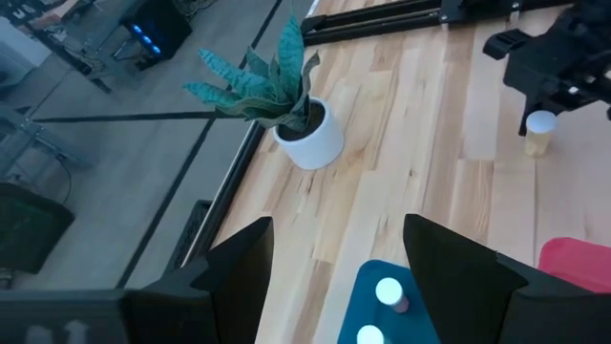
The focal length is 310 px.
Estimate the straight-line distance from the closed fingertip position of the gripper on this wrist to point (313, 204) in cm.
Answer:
37.5

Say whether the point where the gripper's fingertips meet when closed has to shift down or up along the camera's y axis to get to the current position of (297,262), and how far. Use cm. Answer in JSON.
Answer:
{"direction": "down", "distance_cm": 10.6}

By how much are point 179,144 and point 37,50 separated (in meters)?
3.42

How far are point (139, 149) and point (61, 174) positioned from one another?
98.8cm

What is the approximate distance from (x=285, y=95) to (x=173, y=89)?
2779mm

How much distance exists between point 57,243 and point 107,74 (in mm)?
1940

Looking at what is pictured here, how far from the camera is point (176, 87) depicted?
9.311 ft

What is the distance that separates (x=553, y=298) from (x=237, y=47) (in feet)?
9.93

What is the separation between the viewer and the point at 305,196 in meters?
0.50

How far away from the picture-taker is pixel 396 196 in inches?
17.02

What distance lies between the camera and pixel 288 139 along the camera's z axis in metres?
0.48

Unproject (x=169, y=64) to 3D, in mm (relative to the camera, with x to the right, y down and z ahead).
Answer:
(-1437, -1142, 3177)

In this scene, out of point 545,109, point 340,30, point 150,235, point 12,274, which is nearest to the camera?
point 545,109

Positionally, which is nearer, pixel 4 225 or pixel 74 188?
pixel 4 225

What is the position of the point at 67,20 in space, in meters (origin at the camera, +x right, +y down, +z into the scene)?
(-2.481, -1.588, 3.146)

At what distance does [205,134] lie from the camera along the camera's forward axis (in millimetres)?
2239

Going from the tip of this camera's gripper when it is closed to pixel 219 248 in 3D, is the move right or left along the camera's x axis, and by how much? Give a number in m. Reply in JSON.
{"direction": "left", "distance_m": 0.033}

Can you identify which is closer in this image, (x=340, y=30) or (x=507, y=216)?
(x=507, y=216)

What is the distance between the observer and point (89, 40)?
2.94 metres

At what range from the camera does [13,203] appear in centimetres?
203.4

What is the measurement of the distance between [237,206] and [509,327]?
51.8 cm

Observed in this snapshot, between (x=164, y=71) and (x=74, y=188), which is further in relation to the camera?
(x=164, y=71)

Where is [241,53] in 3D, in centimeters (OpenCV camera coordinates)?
(-58.2, -104.4, 266.1)

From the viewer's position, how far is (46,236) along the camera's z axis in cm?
219.5

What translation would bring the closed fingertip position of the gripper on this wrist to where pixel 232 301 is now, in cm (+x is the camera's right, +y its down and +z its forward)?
(-2.7, 0.9, -4.1)

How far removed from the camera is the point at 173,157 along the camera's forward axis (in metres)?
2.26

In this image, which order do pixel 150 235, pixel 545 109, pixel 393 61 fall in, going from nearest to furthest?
pixel 545 109, pixel 393 61, pixel 150 235
